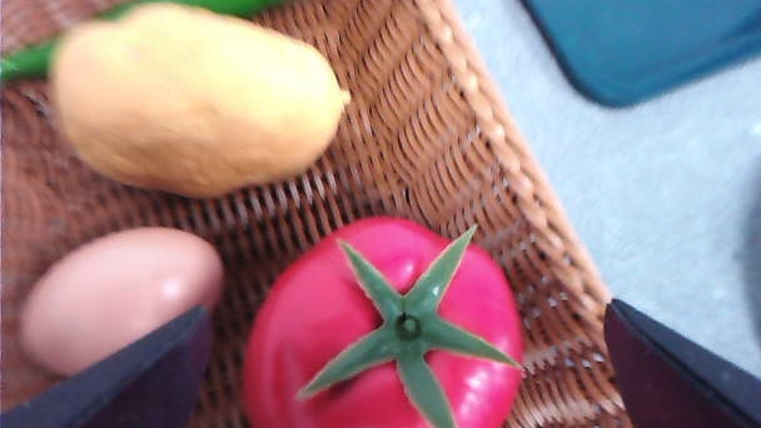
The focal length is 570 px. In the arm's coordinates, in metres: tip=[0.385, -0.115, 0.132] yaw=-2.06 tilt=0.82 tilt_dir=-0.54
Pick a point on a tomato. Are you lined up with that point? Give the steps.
Tomato: at (382, 351)
Spot straight below the gripper: (408, 342)
Gap right in the picture ~ -0.007 m
Gap up in the picture ~ -0.002 m
Picture right, in the arm's axes = (cos(yaw), sin(yaw)) = (cos(-2.06), sin(-2.06)) = (-0.470, -0.883)
Picture up, in the arm's axes = (-sin(yaw), cos(yaw)) = (0.883, -0.470)
Move = gap right * picture right + gap up * picture up = -0.007 * (-0.470, -0.883) + (-0.002) * (0.883, -0.470) = (0.002, 0.007) m
Target = tip + move = (0.385, -0.115) + (0.002, 0.007) = (0.387, -0.108) m
Distance to move = sqrt(0.002**2 + 0.007**2) = 0.007 m
Lined up (within 0.02 m)? 0.007 < 0.02, so yes
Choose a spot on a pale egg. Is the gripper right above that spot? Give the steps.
Pale egg: at (117, 295)
Spot straight below the gripper: (408, 342)
Gap right in the picture ~ -0.089 m
Gap up in the picture ~ 0.020 m
Picture right, in the arm's axes = (cos(yaw), sin(yaw)) = (cos(-2.06), sin(-2.06)) = (-0.470, -0.883)
Picture up, in the arm's axes = (-sin(yaw), cos(yaw)) = (0.883, -0.470)
Move = gap right * picture right + gap up * picture up = -0.089 * (-0.470, -0.883) + 0.020 * (0.883, -0.470) = (0.059, 0.069) m
Target = tip + move = (0.385, -0.115) + (0.059, 0.069) = (0.444, -0.046) m
Distance to move = sqrt(0.059**2 + 0.069**2) = 0.091 m
Lined up (within 0.02 m)? 0.091 >= 0.02, so no
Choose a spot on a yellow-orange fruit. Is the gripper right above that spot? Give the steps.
Yellow-orange fruit: at (194, 98)
Spot straight below the gripper: (408, 342)
Gap right in the picture ~ -0.067 m
Gap up in the picture ~ 0.077 m
Picture right, in the arm's axes = (cos(yaw), sin(yaw)) = (cos(-2.06), sin(-2.06)) = (-0.470, -0.883)
Picture up, in the arm's axes = (-sin(yaw), cos(yaw)) = (0.883, -0.470)
Move = gap right * picture right + gap up * picture up = -0.067 * (-0.470, -0.883) + 0.077 * (0.883, -0.470) = (0.099, 0.023) m
Target = tip + move = (0.385, -0.115) + (0.099, 0.023) = (0.484, -0.092) m
Distance to move = sqrt(0.099**2 + 0.023**2) = 0.102 m
Lined up (within 0.02 m)? 0.102 >= 0.02, so no
